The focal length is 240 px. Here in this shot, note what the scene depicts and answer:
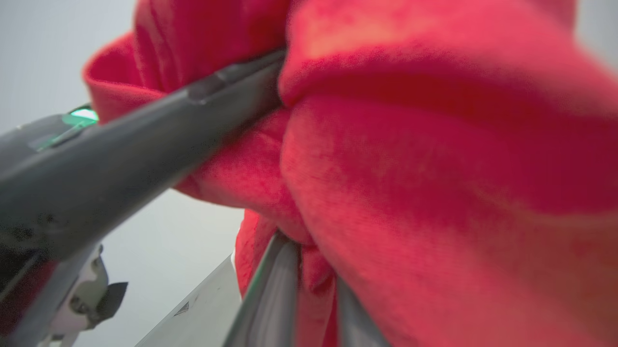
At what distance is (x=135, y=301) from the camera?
532 mm

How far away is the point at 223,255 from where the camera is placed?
27.67 inches

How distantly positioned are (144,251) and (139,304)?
0.130 metres

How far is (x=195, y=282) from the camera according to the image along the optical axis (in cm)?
63.1

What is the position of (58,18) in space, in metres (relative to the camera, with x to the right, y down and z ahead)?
(-0.516, -0.318, 0.445)

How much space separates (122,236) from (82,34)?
17.21 inches

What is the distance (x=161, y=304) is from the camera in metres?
0.572

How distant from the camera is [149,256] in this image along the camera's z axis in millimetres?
544

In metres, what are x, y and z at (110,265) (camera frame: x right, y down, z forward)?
(-0.436, 0.203, 0.498)

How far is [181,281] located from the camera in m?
0.602

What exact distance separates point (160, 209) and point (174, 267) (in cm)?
15.3

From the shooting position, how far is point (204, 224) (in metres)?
0.648

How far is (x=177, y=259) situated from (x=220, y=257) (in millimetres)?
129

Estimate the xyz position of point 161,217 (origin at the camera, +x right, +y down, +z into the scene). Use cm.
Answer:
(-35.7, 10.8, 56.2)

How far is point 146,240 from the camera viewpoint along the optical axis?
0.539 m

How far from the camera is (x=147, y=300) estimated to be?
549 mm
